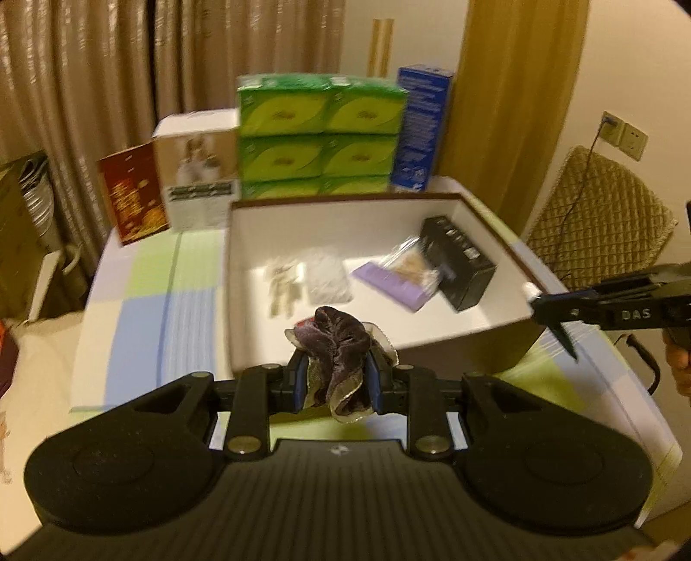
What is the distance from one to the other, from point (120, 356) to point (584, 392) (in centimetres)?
63.2

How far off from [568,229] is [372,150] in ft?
2.407

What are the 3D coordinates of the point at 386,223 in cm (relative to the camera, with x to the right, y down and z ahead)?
(7.1, -7.5, 46.9)

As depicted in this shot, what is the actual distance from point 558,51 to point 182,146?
39.92 inches

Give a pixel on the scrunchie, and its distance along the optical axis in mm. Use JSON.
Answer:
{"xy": [339, 345], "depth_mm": 142}

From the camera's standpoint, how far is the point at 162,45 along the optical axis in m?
0.872

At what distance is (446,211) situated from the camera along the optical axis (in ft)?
1.566

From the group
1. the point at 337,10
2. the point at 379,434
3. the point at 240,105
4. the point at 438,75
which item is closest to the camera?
the point at 379,434

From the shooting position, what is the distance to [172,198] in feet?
1.530

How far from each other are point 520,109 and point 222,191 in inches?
31.89

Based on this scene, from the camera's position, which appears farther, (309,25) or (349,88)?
(309,25)

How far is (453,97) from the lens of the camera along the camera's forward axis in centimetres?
64.0

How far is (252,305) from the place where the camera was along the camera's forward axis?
0.416 m

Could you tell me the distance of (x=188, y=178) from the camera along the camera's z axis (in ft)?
1.485

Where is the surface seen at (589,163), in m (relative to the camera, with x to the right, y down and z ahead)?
(0.744, -0.329, 0.693)

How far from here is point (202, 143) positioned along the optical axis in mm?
422

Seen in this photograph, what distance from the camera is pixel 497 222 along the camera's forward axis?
644 mm

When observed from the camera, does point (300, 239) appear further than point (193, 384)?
Yes

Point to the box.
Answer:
[496,322]
